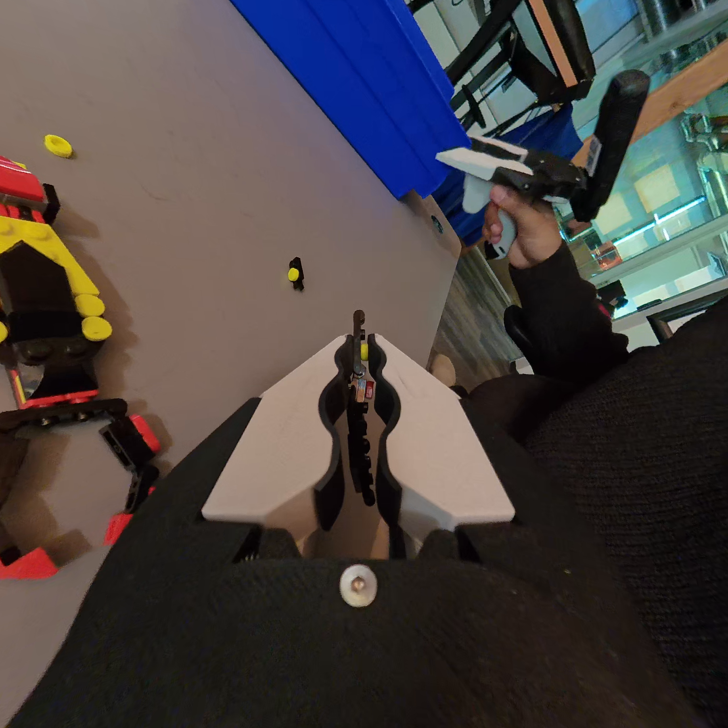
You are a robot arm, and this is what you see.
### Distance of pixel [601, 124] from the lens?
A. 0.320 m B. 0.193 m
A. 0.320 m

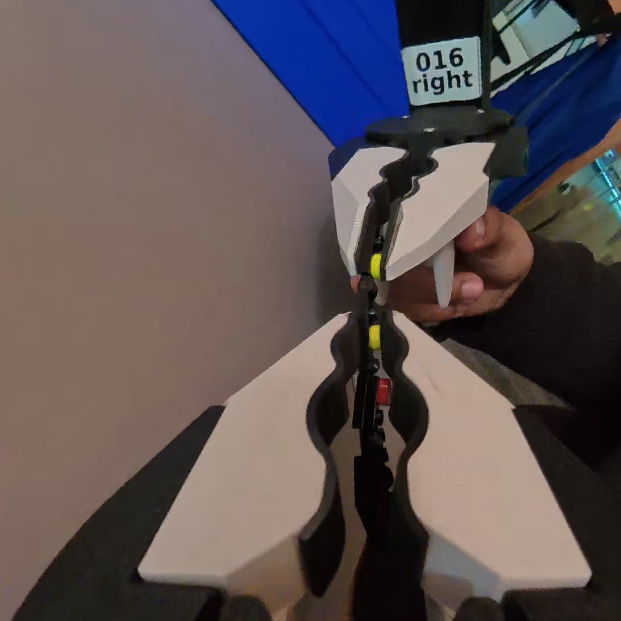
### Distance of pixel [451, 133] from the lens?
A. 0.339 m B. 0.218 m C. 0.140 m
B. 0.218 m

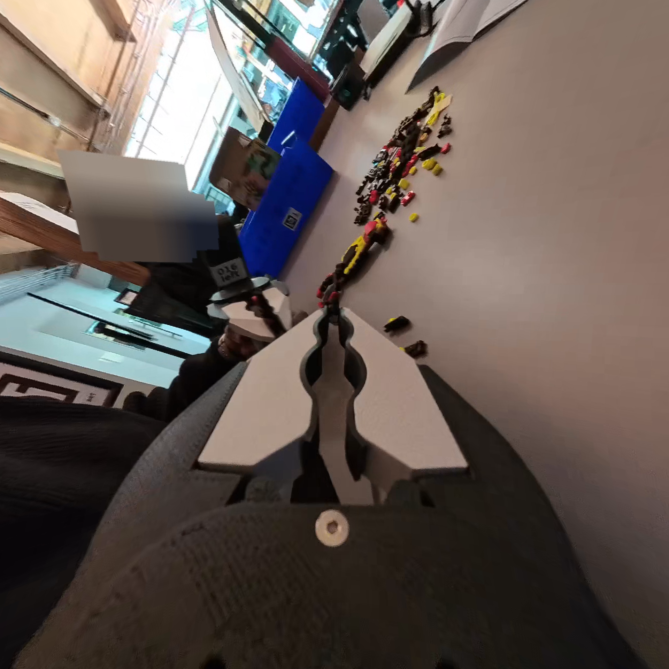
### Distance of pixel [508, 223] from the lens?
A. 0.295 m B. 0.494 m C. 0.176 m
C. 0.176 m

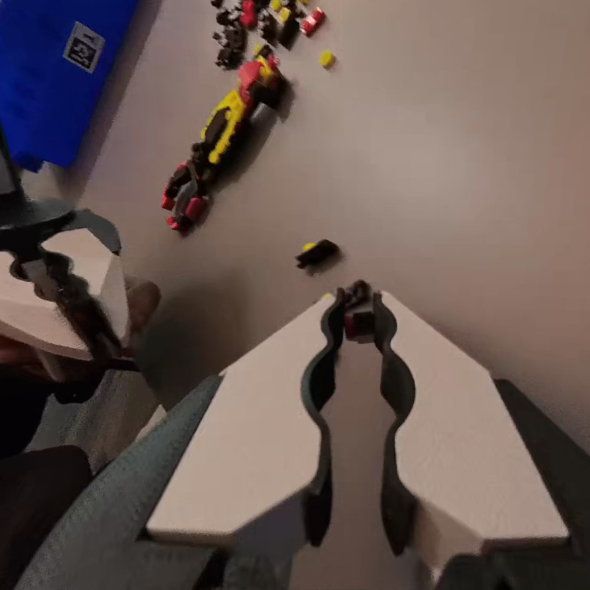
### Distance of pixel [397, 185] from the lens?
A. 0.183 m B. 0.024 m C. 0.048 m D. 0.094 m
A. 0.183 m

